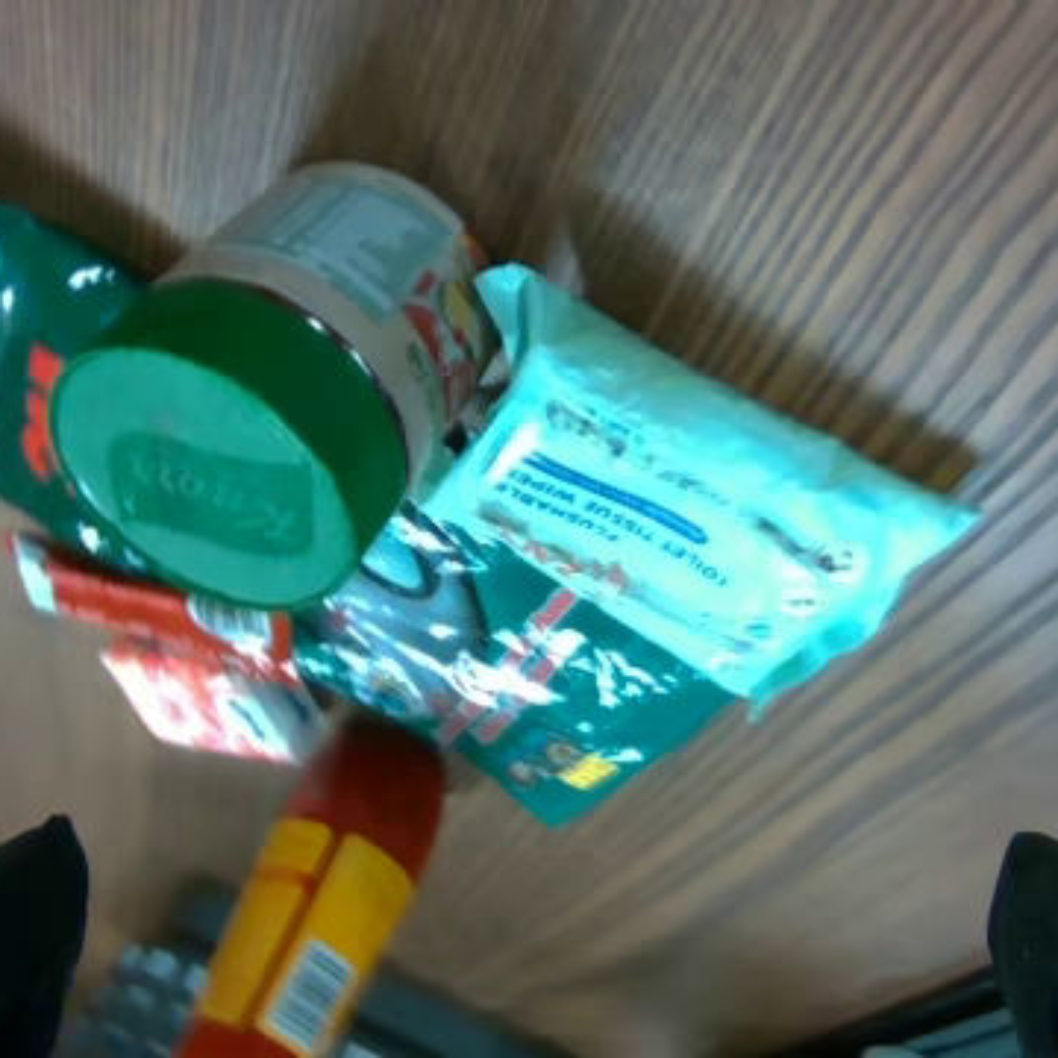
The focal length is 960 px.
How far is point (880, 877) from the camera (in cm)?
34.5
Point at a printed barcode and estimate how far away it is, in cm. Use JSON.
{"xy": [301, 1015], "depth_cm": 31.4}
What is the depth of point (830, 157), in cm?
18.4
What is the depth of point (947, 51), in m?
0.17
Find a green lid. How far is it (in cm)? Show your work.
Pixel: (224, 424)
Edge pixels: (111, 323), (354, 566)
Size in the image = sqrt((354 - 111)^2 + (566 - 323)^2) = 344 px
Physical size: about 6.2 cm
Depth = focal length * physical size / size in the image = 960 * 6.2 / 344 = 17.3 cm
